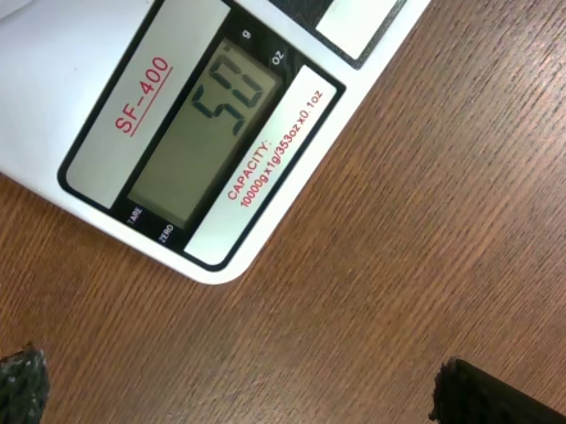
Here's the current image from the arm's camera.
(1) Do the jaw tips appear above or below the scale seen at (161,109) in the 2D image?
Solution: Below
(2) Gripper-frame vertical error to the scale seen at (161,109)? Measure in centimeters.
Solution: Up by 5.2 cm
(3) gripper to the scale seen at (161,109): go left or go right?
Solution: Left
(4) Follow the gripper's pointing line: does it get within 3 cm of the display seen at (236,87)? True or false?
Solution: False
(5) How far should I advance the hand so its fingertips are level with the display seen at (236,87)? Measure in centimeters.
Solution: 5.1 cm
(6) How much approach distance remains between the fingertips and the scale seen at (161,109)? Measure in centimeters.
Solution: 4.7 cm
